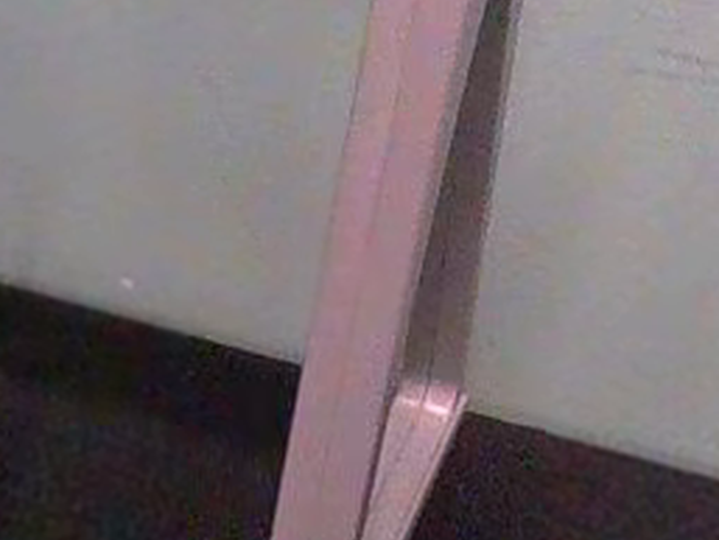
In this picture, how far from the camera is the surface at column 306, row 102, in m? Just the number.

0.410

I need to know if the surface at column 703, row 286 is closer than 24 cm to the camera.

nope

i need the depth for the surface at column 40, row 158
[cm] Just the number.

45.4

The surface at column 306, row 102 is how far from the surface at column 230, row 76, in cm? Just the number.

3.0

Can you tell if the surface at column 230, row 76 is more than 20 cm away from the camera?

yep

